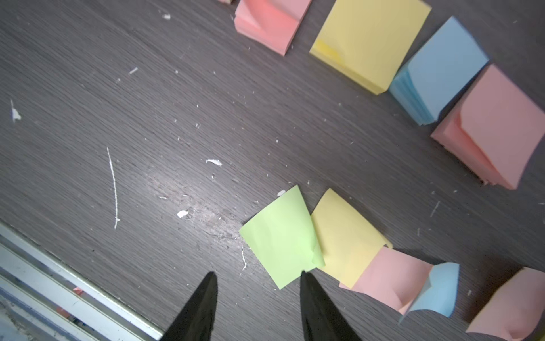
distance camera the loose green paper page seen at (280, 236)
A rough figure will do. about 8 inches
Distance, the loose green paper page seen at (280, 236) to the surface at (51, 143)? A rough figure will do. about 10 inches
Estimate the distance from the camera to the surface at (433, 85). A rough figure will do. about 7 inches
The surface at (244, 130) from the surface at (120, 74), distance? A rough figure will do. about 5 inches
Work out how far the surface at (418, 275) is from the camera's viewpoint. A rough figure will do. about 7 inches
